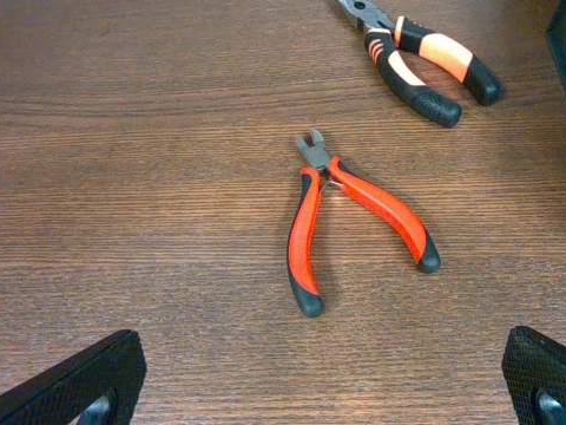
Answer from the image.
Q: Estimate the straight-line distance from the gripper tips to the red pliers at x=376, y=200. Report lengths in centimetres. Roughly is fine. Answer in JSON.
A: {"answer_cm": 12}
